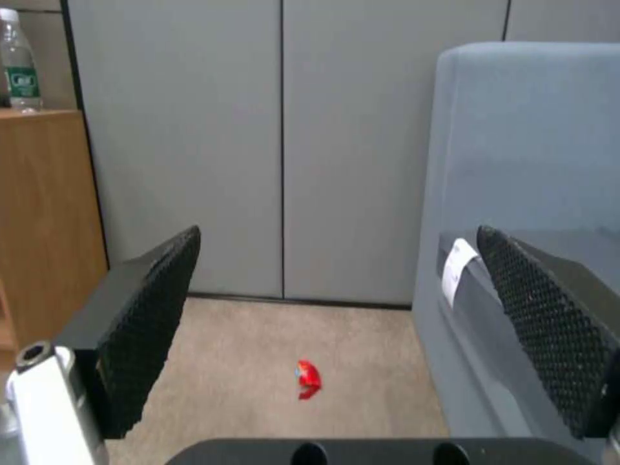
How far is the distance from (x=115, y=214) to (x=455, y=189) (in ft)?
3.13

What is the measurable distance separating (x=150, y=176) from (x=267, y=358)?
1.718 ft

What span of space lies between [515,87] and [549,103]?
0.07 metres

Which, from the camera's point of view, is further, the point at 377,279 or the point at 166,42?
the point at 377,279

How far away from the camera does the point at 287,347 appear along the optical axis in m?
0.84

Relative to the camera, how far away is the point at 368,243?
92.0 cm

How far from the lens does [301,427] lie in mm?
648

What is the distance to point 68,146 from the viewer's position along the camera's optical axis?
818mm

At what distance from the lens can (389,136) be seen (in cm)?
82.4

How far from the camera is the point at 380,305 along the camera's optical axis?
38.49 inches

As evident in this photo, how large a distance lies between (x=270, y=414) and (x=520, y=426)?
0.47 metres

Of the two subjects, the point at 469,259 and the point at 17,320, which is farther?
the point at 17,320

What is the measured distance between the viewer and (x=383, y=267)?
0.94 m

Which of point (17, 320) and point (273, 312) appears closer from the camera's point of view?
point (17, 320)

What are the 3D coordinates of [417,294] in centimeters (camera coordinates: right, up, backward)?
(31.3, -13.3, -92.5)

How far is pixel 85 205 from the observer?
2.913 ft

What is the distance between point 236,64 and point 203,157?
8.54 inches

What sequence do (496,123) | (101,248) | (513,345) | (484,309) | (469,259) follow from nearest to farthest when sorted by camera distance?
1. (513,345)
2. (484,309)
3. (469,259)
4. (496,123)
5. (101,248)

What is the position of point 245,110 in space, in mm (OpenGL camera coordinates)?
(-176, 249, -840)

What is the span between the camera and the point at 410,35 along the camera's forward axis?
2.462 feet

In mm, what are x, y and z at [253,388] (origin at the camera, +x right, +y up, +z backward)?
(-133, -266, -723)

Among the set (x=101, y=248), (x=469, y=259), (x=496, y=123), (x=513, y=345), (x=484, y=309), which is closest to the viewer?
(x=513, y=345)

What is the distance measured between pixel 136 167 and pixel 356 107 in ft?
2.11
